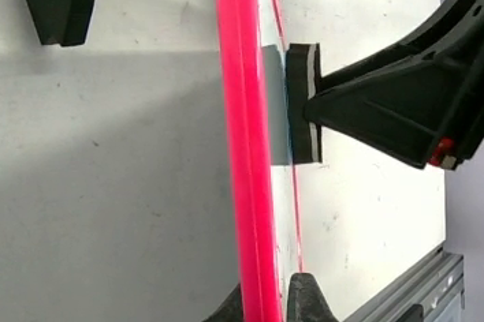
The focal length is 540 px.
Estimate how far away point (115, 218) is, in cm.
29.3
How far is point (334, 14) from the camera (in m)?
0.483
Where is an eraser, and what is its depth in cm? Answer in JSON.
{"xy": [298, 103], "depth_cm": 31.9}
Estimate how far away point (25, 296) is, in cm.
25.2
